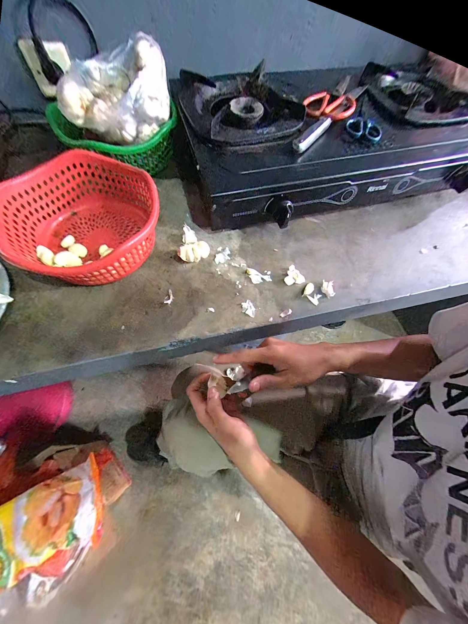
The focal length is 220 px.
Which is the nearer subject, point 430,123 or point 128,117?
point 128,117

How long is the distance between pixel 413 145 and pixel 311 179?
23.2cm

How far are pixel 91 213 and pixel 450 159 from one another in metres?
0.678

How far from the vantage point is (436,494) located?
24.2 centimetres

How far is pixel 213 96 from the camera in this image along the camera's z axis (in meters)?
0.458

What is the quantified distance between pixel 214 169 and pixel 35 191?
30.2 centimetres

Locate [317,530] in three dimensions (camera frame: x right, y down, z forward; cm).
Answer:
(11.1, 29.1, 29.7)

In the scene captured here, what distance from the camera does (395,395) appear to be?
443 millimetres

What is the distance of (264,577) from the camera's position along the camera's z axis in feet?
2.572

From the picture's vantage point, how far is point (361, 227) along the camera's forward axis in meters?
0.447

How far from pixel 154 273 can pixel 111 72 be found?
31.6 centimetres

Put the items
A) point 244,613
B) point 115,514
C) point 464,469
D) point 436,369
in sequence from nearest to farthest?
point 464,469, point 436,369, point 244,613, point 115,514

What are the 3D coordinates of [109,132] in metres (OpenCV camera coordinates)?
(-0.221, -0.319, 0.396)

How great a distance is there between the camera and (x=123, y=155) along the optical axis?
402 mm

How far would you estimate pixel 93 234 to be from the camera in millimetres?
400

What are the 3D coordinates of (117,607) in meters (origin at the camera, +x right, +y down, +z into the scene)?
(-0.387, 0.978, 0.737)

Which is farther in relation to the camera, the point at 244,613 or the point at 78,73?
the point at 244,613

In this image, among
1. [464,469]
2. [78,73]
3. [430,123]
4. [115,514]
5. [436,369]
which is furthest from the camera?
[115,514]

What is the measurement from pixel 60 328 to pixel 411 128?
711mm

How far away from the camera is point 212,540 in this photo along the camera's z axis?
2.680ft

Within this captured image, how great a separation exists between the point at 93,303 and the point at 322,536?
46.1 centimetres

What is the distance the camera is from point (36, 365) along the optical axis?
0.309 m

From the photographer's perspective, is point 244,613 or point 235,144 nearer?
point 235,144
